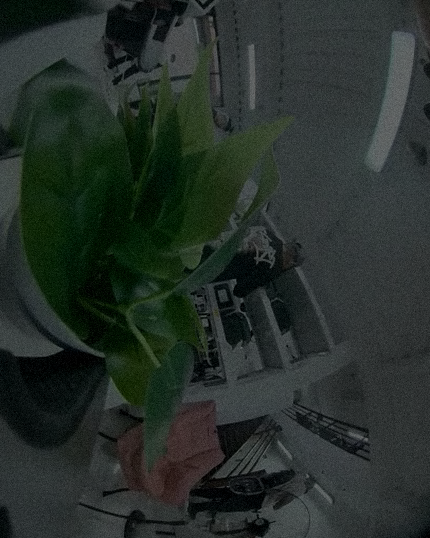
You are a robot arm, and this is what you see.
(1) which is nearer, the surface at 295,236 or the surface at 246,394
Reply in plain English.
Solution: When the surface at 295,236 and the surface at 246,394 are compared by distance to the camera, the closer is the surface at 246,394.
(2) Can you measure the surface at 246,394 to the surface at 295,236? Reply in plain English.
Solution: The vector from the surface at 246,394 to the surface at 295,236 has a length of 8.6ft.
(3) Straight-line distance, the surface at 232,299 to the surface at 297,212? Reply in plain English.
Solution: The surface at 297,212 lies at a distance from the surface at 232,299 of about 7.2ft.
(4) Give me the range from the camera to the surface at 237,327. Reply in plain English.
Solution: The surface at 237,327 lies at roughly 4.4ft from the camera.
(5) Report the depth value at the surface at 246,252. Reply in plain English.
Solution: The camera depth at the surface at 246,252 is 3.1ft.
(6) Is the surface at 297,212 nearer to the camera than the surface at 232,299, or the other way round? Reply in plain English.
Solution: The surface at 232,299 and the surface at 297,212 differ in depth, and the closer of them is the surface at 232,299.
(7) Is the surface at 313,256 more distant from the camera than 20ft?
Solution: no
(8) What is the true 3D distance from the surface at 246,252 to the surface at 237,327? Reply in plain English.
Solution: Straight-line distance, the surface at 246,252 to the surface at 237,327: 2.3ft.
